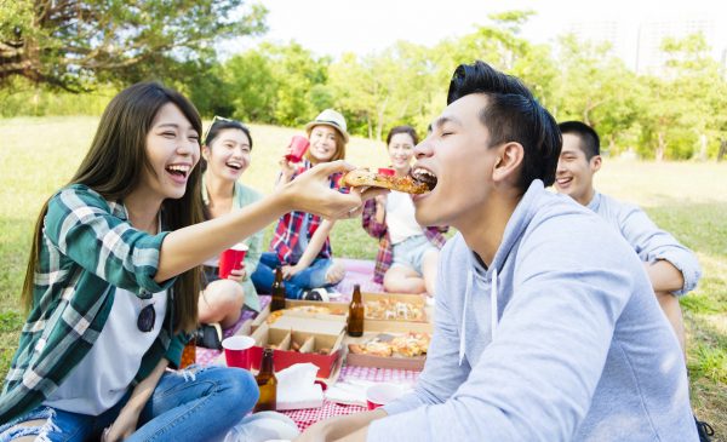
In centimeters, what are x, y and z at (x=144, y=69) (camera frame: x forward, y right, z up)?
(2220, -991, 686)

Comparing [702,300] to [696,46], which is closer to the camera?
[702,300]

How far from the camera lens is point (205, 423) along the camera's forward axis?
2666mm

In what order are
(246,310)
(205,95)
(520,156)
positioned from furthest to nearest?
(205,95) → (246,310) → (520,156)

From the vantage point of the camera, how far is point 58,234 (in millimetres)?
2131

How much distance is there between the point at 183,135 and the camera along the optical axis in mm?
2672

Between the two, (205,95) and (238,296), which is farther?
(205,95)

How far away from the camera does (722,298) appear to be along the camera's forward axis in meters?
6.80

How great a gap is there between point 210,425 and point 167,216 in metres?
1.25

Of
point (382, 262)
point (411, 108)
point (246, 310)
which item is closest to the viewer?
point (246, 310)

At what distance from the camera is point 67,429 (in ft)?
7.97

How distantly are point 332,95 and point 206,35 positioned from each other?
29587mm

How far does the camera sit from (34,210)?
10.8 metres

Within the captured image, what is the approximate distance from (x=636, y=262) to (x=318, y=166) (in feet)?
4.14

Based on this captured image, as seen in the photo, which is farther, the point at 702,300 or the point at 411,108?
the point at 411,108

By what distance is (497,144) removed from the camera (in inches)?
81.2

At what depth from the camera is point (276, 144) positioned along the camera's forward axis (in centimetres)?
2448

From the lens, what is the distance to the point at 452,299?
7.55ft

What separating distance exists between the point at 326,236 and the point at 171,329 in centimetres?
328

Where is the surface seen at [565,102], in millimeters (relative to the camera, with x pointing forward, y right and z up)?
(41125, 16934, 9967)

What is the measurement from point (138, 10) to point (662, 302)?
68.3 ft

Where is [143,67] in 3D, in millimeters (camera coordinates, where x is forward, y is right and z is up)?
(22125, -9931, 6949)

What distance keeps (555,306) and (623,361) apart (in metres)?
0.45
